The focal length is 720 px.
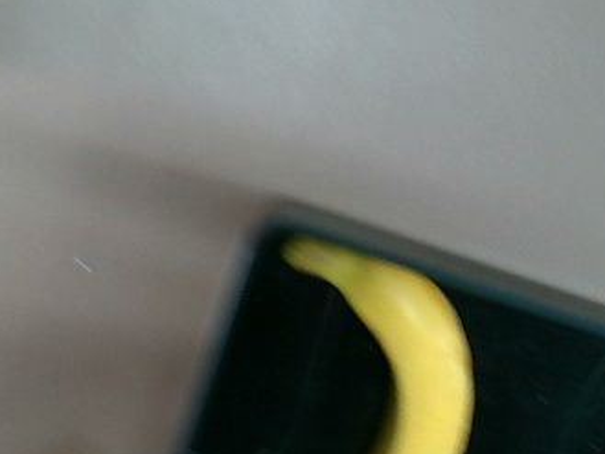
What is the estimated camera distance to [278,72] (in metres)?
0.34

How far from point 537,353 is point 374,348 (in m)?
0.08

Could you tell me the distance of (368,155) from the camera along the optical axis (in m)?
0.35

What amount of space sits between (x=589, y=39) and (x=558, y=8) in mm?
21

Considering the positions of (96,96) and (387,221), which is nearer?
(96,96)

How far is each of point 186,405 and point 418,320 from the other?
133mm

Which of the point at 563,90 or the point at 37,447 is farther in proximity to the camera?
the point at 37,447

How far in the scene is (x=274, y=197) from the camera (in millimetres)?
351

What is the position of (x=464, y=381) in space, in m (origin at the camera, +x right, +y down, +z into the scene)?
(0.073, 0.070, 0.332)

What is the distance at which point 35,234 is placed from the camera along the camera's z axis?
0.35 meters

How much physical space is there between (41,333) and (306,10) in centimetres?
20.9

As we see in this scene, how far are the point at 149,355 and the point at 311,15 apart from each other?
187mm

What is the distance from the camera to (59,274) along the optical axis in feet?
1.15

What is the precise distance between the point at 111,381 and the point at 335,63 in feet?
0.65

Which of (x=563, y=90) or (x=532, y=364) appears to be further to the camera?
(x=532, y=364)

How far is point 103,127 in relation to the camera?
1.105ft

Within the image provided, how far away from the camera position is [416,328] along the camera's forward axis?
0.33 metres

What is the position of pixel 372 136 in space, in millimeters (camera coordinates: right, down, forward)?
(32, -43, 347)

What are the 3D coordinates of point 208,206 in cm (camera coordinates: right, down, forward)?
(-4.7, -1.0, 34.9)

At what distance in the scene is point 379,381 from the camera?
0.37 metres

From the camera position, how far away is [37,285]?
13.87 inches
